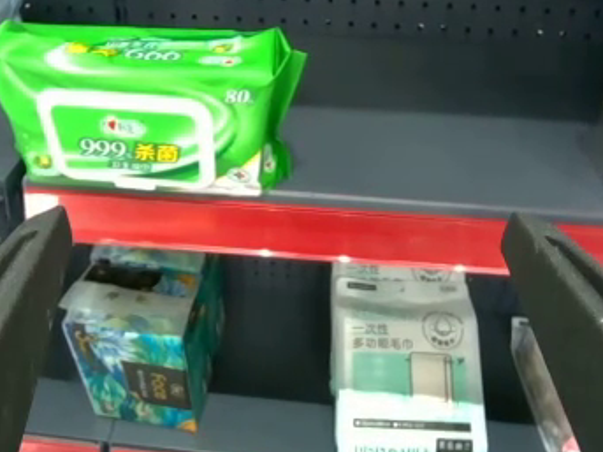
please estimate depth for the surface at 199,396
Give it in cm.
67
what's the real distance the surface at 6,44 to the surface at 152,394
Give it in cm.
41
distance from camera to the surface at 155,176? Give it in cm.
39
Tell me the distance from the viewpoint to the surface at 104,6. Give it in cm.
62
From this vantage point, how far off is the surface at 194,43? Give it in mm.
378
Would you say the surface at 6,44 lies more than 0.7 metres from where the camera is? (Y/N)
N
